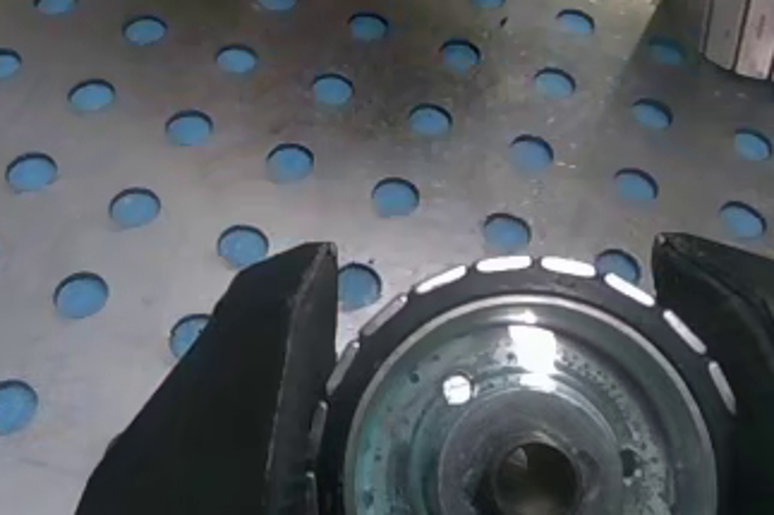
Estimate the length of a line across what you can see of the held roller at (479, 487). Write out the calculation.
Actual size ≈ 3.5 cm
Edges: (317, 487), (727, 487)
Size in pixels = 727 − 317 = 410 px
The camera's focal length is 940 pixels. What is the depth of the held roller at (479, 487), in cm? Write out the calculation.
Depth = focal length × actual size / size in pixels = 940 × 3.5 / 410 = 8.0 cm
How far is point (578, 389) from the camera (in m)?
0.083
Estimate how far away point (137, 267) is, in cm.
11.9
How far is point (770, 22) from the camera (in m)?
0.141
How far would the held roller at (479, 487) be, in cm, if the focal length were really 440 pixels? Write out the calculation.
Depth = focal length × actual size / size in pixels = 440 × 3.5 / 410 = 3.8 cm
